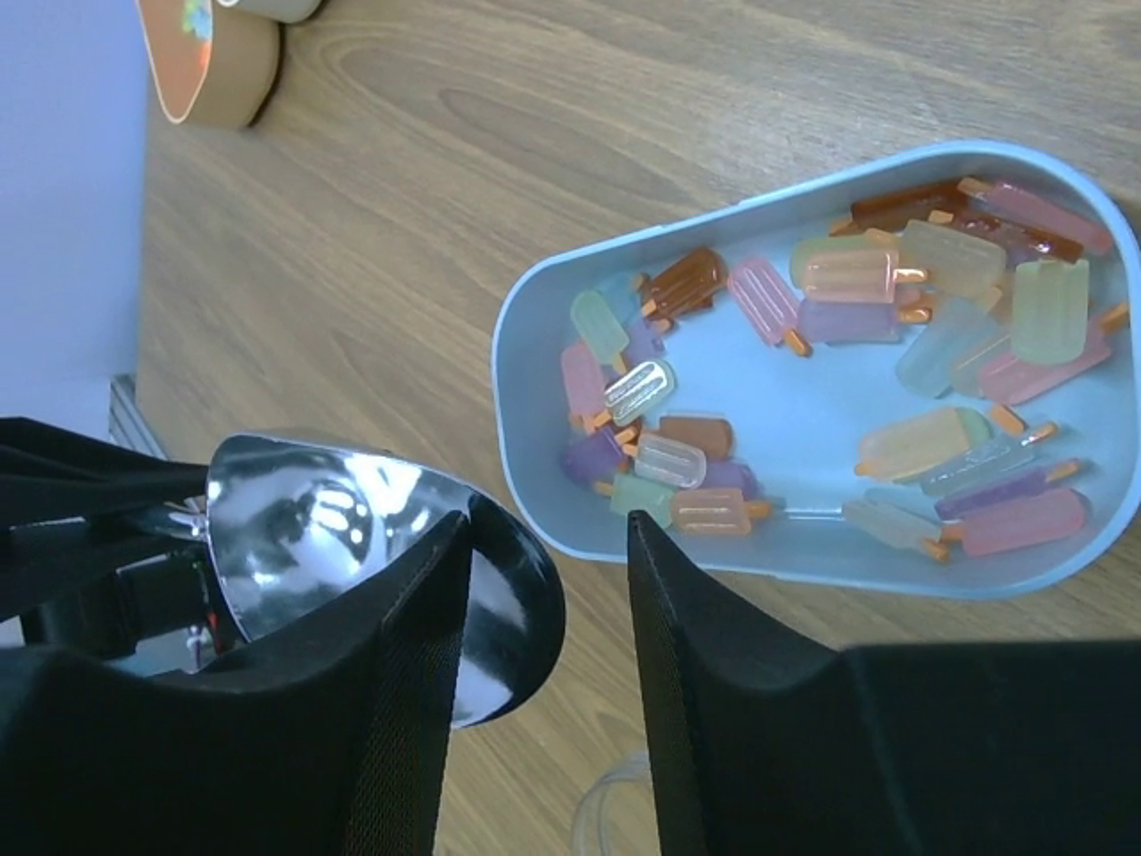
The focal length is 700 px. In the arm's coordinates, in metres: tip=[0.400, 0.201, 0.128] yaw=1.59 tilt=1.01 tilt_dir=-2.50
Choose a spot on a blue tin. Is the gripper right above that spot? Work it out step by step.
Blue tin: at (535, 304)
Going straight down, the gripper lands at: (546, 524)
Error right in the image: about -0.083 m
Error up in the image: about 0.055 m
Image right, in the arm's axes = (cos(yaw), sin(yaw)) = (cos(1.59), sin(1.59)) = (-0.019, 1.000)
Image up, in the arm's axes = (-sin(yaw), cos(yaw)) = (-1.000, -0.019)
Move = error right * image right + error up * image up = -0.083 * (-0.019, 1.000) + 0.055 * (-1.000, -0.019) = (-0.053, -0.084) m
New position = tip + move = (0.400, 0.201) + (-0.053, -0.084) = (0.347, 0.117) m
Length of the move = sqrt((-0.053)^2 + (-0.084)^2) = 0.099 m
Lined up (within 0.02 m)? 0.099 >= 0.02, so no
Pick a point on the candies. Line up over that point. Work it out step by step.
Candies: at (845, 321)
Going straight down, the gripper lands at: (546, 524)
Error right in the image: about 0.023 m
Error up in the image: about 0.045 m
Image right, in the arm's axes = (cos(yaw), sin(yaw)) = (cos(1.59), sin(1.59)) = (-0.019, 1.000)
Image up, in the arm's axes = (-sin(yaw), cos(yaw)) = (-1.000, -0.019)
Move = error right * image right + error up * image up = 0.023 * (-0.019, 1.000) + 0.045 * (-1.000, -0.019) = (-0.045, 0.022) m
New position = tip + move = (0.400, 0.201) + (-0.045, 0.022) = (0.355, 0.223) m
Length of the move = sqrt((-0.045)^2 + 0.022^2) = 0.050 m
Lined up before the move (within 0.02 m)? 0.050 >= 0.02, so no
